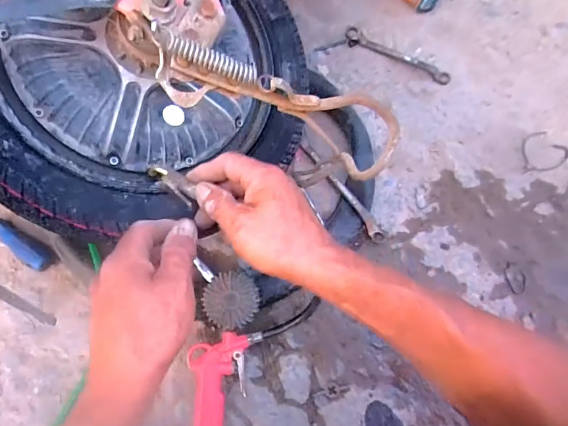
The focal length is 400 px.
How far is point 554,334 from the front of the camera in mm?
548

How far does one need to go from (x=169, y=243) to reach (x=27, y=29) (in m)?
0.209

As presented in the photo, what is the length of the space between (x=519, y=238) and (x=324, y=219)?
11.34 inches

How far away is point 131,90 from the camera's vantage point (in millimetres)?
350

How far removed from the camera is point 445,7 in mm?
691

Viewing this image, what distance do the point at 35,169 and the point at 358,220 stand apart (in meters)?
0.389

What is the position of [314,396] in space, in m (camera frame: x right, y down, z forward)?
(0.039, 0.238, 0.511)

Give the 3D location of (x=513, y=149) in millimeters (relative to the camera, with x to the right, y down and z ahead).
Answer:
(357, -98, 627)

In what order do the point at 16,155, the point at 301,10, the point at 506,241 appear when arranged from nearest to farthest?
the point at 16,155, the point at 506,241, the point at 301,10

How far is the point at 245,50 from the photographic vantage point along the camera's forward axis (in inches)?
16.76

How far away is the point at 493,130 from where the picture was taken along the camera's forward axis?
63.3cm

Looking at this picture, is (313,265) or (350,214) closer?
(313,265)

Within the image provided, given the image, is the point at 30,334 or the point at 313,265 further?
the point at 30,334

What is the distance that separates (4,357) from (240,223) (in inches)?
17.11

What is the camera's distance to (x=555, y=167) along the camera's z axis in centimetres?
61.9

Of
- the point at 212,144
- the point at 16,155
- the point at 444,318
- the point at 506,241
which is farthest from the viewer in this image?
the point at 506,241

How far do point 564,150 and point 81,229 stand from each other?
2.235 feet

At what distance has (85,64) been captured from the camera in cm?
33.8

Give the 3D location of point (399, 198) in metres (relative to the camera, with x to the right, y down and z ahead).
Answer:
(0.172, -0.022, 0.595)

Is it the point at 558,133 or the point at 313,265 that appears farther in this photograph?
the point at 558,133

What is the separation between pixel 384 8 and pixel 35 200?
2.018 ft

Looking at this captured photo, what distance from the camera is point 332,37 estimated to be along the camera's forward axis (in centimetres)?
66.0

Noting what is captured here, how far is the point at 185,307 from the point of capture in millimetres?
277
